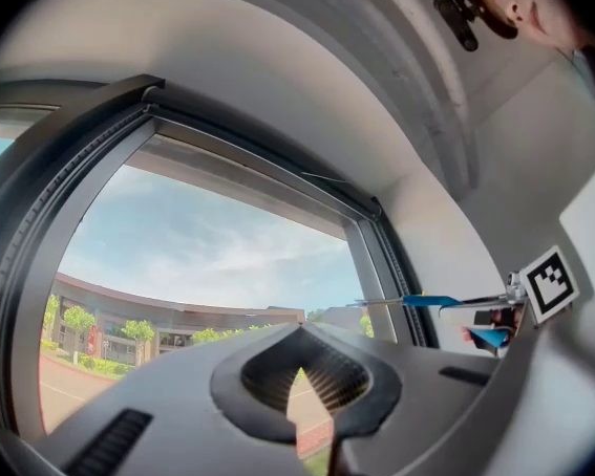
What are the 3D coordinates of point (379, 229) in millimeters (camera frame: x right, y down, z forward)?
(329, -38, 596)

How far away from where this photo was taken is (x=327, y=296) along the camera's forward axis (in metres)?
0.496

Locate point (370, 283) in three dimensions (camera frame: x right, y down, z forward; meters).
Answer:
(0.279, 0.172, 0.554)

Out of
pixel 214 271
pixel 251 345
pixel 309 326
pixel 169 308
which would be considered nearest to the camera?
pixel 251 345

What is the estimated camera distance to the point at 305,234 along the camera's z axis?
554 millimetres

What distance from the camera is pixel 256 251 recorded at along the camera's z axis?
430 mm

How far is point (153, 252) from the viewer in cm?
27.3

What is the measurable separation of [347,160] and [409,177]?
301 millimetres

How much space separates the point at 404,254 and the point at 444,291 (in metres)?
0.195

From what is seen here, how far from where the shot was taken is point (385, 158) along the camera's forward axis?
1.735 ft

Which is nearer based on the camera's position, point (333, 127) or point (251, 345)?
point (251, 345)

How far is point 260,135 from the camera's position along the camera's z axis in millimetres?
339

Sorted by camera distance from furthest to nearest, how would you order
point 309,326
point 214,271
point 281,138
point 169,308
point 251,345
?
point 281,138
point 214,271
point 169,308
point 309,326
point 251,345

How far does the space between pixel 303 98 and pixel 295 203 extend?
0.332 meters

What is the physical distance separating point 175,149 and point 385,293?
2.548ft

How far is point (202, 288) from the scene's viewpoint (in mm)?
310

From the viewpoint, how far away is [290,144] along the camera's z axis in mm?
465

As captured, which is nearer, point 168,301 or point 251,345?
point 251,345

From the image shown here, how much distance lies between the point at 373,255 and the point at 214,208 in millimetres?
570

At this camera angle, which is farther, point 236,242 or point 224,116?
point 236,242

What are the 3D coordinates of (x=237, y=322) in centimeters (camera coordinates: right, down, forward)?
(-13.8, 19.4, 32.5)

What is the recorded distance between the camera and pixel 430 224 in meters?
0.478

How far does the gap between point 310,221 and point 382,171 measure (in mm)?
368
